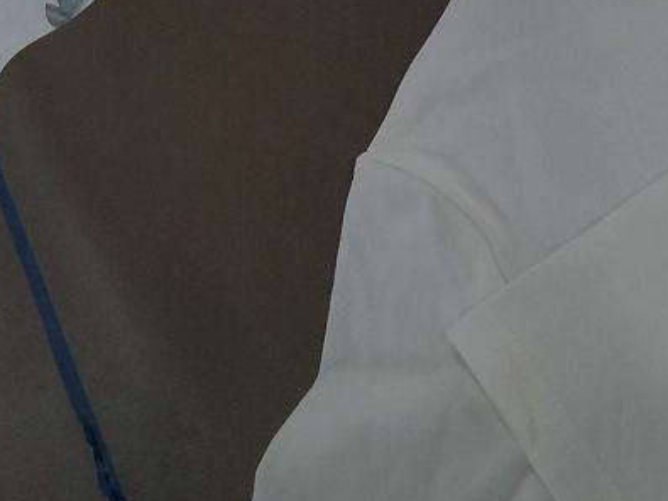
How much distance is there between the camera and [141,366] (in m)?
0.38

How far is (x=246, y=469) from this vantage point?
1.101 feet

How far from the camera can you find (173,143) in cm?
39.1

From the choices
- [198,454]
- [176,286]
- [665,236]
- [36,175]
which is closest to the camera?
[665,236]

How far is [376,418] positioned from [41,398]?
0.639 ft

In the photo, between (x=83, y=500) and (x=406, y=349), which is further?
(x=83, y=500)

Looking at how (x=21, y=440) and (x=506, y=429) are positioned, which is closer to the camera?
(x=506, y=429)

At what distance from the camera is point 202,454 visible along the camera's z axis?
350 mm

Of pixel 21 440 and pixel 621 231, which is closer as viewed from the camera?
pixel 621 231

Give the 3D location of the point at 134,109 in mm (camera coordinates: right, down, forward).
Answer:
(-102, -73, 410)

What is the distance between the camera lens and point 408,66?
0.33 m

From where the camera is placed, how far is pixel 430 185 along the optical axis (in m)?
0.31

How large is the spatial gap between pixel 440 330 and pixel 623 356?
0.227 feet

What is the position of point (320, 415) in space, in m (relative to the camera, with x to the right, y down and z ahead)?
(-0.005, 0.067, 0.320)

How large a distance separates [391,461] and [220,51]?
0.21 meters

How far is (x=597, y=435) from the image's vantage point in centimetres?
26.0

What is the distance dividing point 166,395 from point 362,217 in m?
0.13

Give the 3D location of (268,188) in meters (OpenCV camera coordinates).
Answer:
(-0.030, -0.028, 0.356)

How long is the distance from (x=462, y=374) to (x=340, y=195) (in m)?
0.09

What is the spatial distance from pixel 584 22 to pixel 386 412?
0.17 metres

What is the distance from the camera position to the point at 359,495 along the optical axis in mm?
304

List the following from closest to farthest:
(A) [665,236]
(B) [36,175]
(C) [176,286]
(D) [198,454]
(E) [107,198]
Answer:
(A) [665,236], (D) [198,454], (C) [176,286], (E) [107,198], (B) [36,175]

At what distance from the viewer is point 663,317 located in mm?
255
